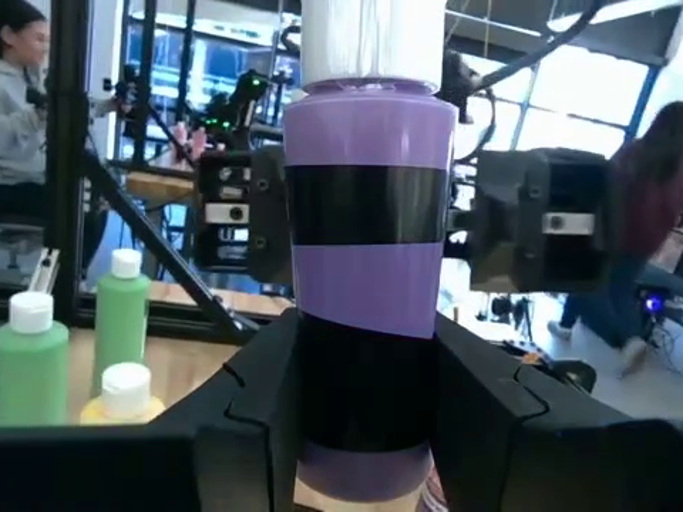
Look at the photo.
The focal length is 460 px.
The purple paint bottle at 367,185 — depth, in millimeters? 74mm.
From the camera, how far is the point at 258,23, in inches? 135.6in.
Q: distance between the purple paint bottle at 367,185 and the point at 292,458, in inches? 2.0in.
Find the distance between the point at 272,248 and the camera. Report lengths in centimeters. 19.2cm.
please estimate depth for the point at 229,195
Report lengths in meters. 0.211m.
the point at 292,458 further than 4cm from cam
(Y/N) Y.
